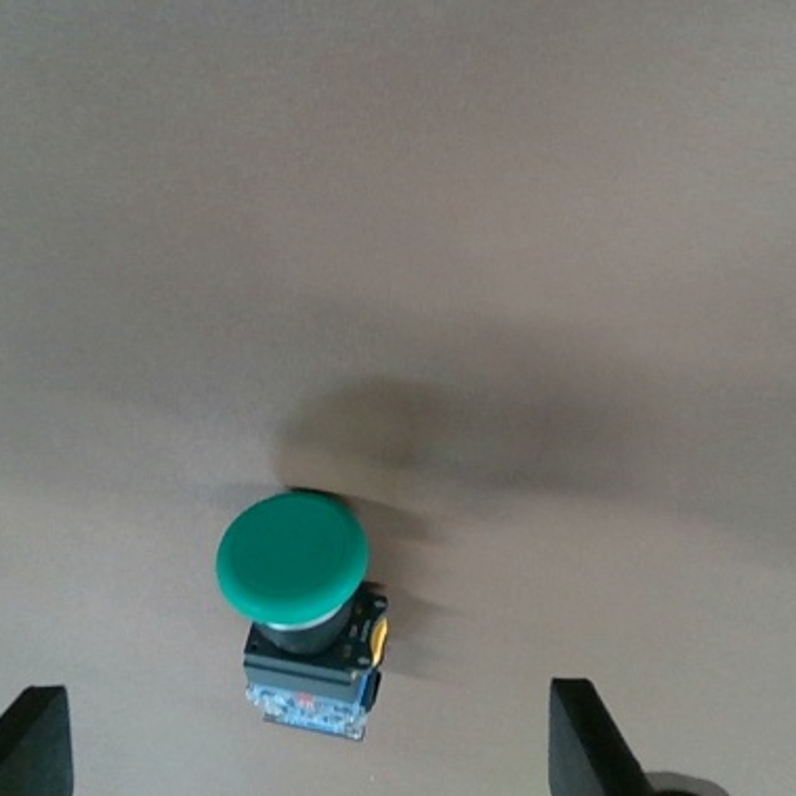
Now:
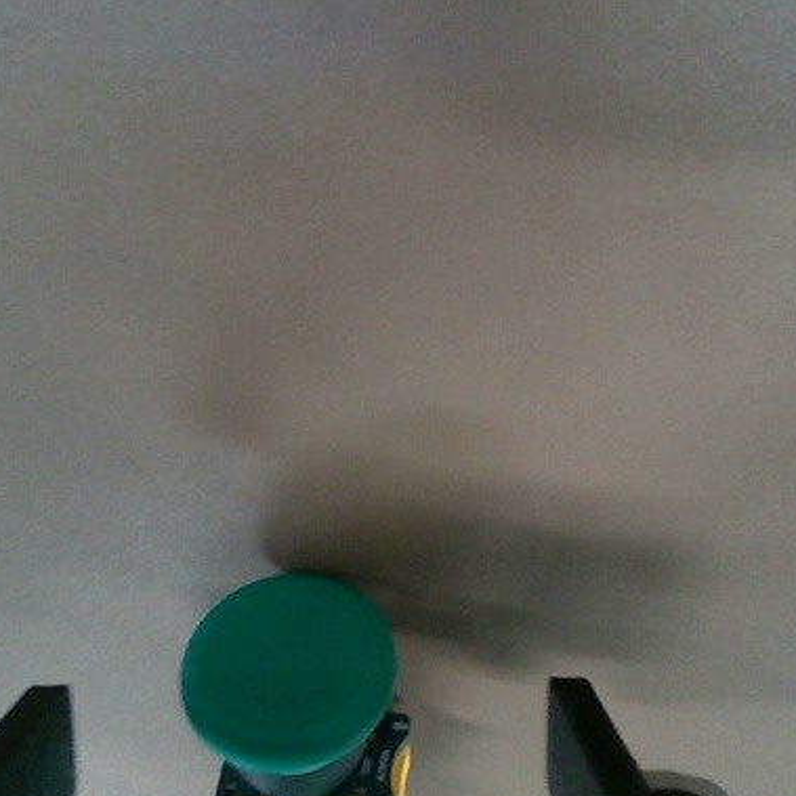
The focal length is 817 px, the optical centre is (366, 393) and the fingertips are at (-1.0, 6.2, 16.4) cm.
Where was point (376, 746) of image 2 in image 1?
[361, 617]
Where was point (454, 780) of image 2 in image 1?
[427, 648]
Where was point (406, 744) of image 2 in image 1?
[384, 616]
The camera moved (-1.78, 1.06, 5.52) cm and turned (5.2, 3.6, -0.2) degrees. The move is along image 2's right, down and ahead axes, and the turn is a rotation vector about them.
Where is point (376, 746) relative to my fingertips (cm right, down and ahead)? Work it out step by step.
Match in image 1: (361, 617)
Lens distortion: small
Without the rotation = (361, 617) rotated by (-5.2, -3.6, 0.2) degrees = (308, 700)
Disparity in x = 308 − 376 = -68 px
Pixels from centre = 308 − 366 = -58 px
Depth = (focal length × move right − pixels from centre × move ahead) / disparity = (817 × (-1.78) − (-58) × 5.52) / (-68) = (-1454.26 − (-320.16)) / (-68) = -1134.1 / (-68) = 16.7 cm
Right of the camera = (x − centre x) × depth / focal length = (376 − 366) × 16.7 / 817 = 0.2 cm
Down from the camera = (y − centre y) × depth / focal length = (746 − 393) × 16.7 / 817 = 7.2 cm
From the fingertips = (right, down, depth) − fingertips = (0.2, 7.2, 16.7) − (-1.0, 6.2, 16.4) = (1.2, 1.0, 0.3) cm
Between the fingers? maybe
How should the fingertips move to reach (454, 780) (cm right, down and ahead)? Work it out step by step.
Match in image 1: (427, 648)
Lens distortion: small
Without the rotation = (427, 648) rotated by (-5.2, -3.6, 0.2) degrees = (376, 731)
Disparity in x = 376 − 454 = -78 px
Pixels from centre = 376 − 366 = 10 px
Depth = (focal length × move right − pixels from centre × move ahead) / disparity = (817 × (-1.78) − 10 × 5.52) / (-78) = (-1454.26 − 55.2) / (-78) = -1509.46 / (-78) = 19.4 cm
Right of the camera = (x − centre x) × depth / focal length = (454 − 366) × 19.4 / 817 = 2.1 cm
Down from the camera = (y − centre y) × depth / focal length = (780 − 393) × 19.4 / 817 = 9.2 cm
From the fingertips = (right, down, depth) − fingertips = (2.1, 9.2, 19.4) − (-1.0, 6.2, 16.4) = (3.1, 3.0, 3.0) cm
Between the fingers? no
